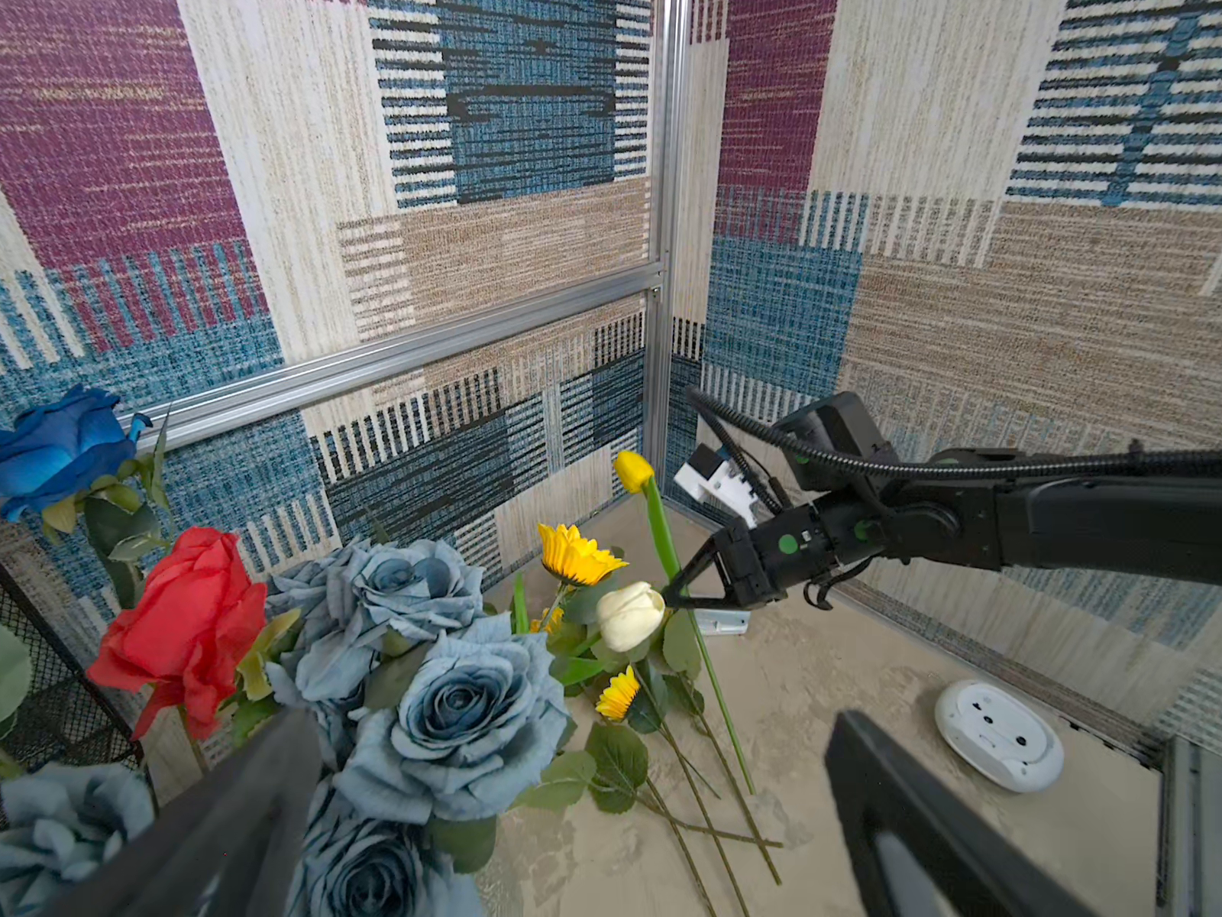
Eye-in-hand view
> What's the grasp width for the white tulip? Answer in a sentence.
Side to side, the width of the white tulip is about 4.4 cm.
> How far does the camera sit from the white tulip? Tell me briefly.
The camera depth at the white tulip is 32.1 cm.
